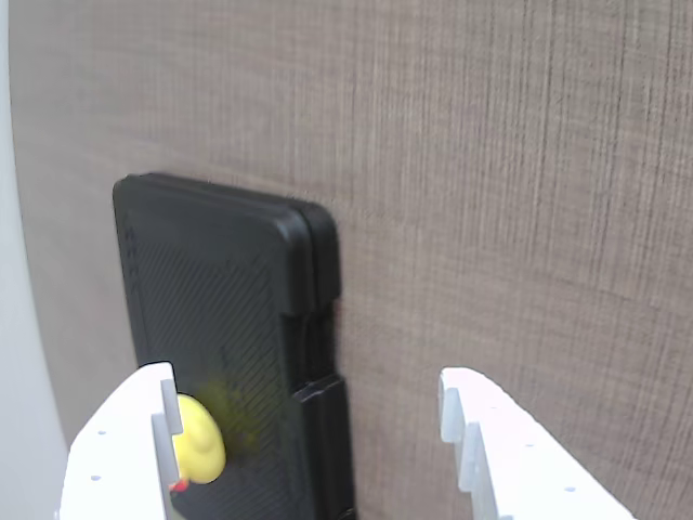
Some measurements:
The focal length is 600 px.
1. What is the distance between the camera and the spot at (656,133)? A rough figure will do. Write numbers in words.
twelve centimetres
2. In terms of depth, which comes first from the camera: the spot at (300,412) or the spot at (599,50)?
the spot at (599,50)
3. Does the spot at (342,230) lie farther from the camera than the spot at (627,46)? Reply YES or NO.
YES
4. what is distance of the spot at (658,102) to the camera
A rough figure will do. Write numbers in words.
twelve centimetres
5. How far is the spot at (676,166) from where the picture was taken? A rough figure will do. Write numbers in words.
twelve centimetres
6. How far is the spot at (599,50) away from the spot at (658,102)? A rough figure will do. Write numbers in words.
two centimetres
